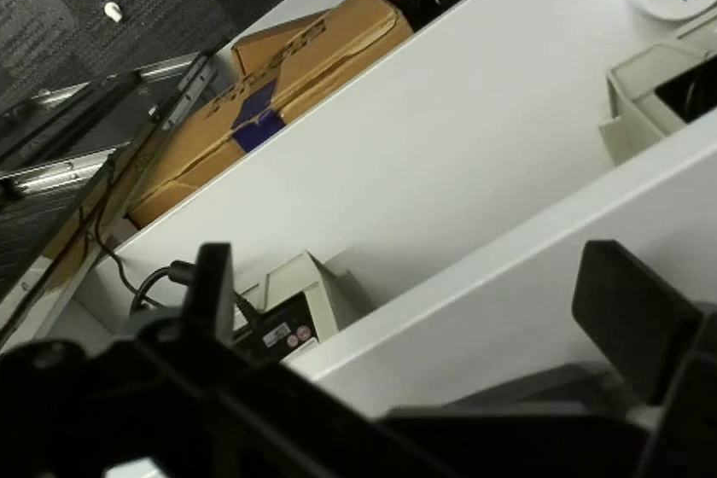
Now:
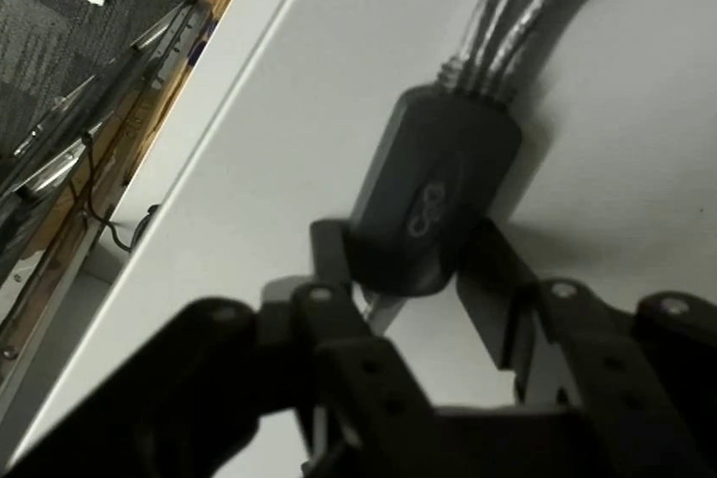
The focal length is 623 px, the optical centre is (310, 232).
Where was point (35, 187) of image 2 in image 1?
[20, 182]
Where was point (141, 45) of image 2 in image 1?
[143, 73]
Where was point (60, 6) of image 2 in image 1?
[75, 5]
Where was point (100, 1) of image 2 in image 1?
[116, 17]
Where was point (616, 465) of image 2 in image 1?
on the gripper
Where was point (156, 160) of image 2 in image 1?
[183, 217]
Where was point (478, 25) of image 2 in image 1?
hidden
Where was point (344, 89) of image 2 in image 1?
[542, 316]
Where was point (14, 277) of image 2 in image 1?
[22, 285]
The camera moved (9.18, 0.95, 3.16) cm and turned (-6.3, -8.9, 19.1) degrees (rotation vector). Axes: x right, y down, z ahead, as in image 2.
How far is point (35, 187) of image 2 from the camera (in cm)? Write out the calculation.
Same point in image 1: (20, 182)
Lens distortion: small
Without the rotation = (20, 182) rotated by (6.3, 8.9, -19.1) degrees = (116, 196)
Parallax in x = 116 - 35 = 81 px
Pixels from centre = 116 - 310 = -194 px
Depth = (focal length * move right - pixels from centre * move ahead) / parallax = (623 * 9.18 - (-194) * 3.16) / 81 = (5719.14 - (-613.04)) / 81 = 6332.18 / 81 = 78.2 cm
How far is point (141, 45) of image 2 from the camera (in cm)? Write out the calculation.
Same point in image 1: (143, 73)
Lens distortion: small
Without the rotation = (143, 73) rotated by (6.3, 8.9, -19.1) degrees = (185, 54)
Parallax in x = 185 - 141 = 44 px
Pixels from centre = 185 - 310 = -125 px
Depth = (focal length * move right - pixels from centre * move ahead) / parallax = (623 * 9.18 - (-125) * 3.16) / 44 = (5719.14 - (-395)) / 44 = 6114.14 / 44 = 139.0 cm
